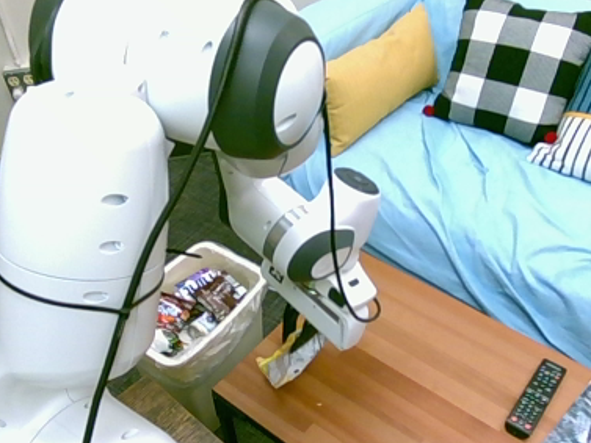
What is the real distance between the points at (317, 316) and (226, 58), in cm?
60.5
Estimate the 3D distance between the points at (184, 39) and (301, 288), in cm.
59.4
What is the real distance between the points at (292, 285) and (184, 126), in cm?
56.5
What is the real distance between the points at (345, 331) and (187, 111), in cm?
55.2
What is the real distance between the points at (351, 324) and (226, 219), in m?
0.235
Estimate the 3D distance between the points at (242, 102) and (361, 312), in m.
0.558
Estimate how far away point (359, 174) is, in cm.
82.7
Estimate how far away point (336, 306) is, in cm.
89.4
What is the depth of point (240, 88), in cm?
37.5
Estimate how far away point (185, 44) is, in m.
0.381
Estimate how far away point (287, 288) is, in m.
0.974
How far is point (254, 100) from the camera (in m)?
0.377
